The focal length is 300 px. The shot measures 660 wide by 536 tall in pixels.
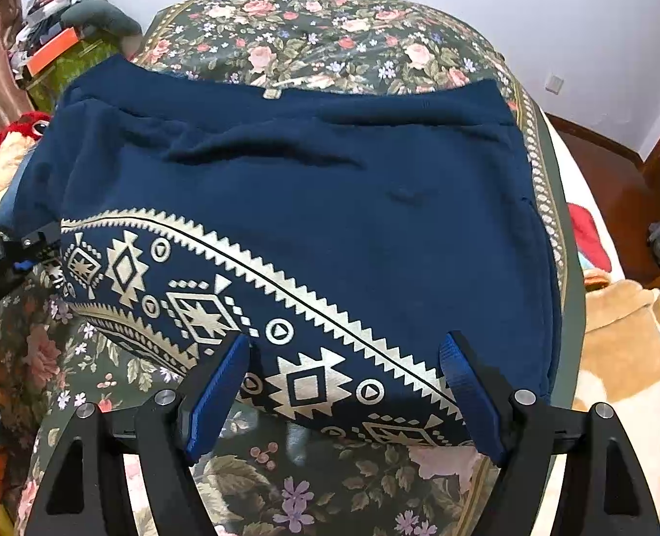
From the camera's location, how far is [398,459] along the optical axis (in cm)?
12.5

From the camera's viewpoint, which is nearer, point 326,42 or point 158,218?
point 158,218

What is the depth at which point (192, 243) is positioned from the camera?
0.428ft

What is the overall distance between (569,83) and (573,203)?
4.455 ft

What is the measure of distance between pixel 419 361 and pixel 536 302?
0.247ft

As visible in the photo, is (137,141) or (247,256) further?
(137,141)

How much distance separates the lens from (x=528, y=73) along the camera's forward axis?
3.151 feet

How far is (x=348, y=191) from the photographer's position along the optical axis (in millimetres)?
154

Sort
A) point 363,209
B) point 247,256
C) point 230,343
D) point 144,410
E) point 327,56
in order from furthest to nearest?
point 327,56, point 363,209, point 247,256, point 230,343, point 144,410

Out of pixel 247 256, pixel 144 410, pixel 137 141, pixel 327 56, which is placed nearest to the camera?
pixel 144 410

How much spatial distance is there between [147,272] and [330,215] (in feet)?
0.32

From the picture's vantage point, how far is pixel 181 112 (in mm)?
188

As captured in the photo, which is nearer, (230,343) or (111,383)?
(230,343)

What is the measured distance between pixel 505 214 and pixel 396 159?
2.80 inches

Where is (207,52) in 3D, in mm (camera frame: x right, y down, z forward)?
(-200, -341, 360)

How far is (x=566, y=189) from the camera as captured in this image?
27.3 cm

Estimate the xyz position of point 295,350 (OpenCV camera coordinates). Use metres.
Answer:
(-0.014, 0.033, 0.117)

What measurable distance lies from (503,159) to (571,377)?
15.6 centimetres

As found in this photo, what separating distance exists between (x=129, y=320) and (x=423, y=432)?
157mm

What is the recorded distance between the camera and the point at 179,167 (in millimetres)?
165

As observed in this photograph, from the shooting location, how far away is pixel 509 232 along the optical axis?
14.4cm

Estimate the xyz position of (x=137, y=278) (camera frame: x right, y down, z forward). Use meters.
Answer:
(-0.099, 0.006, 0.132)

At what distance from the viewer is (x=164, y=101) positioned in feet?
0.62
